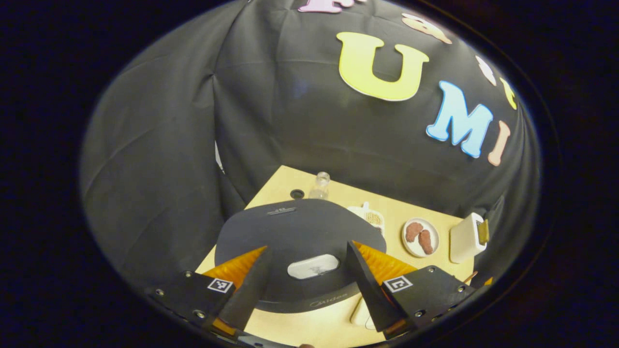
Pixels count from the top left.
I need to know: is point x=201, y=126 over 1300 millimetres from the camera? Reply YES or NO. NO
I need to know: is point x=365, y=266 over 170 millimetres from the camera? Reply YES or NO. NO
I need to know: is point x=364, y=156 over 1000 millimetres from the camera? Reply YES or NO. NO
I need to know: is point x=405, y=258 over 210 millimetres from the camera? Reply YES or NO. YES
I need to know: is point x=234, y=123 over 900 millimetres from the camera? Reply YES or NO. NO
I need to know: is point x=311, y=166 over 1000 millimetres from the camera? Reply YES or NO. NO
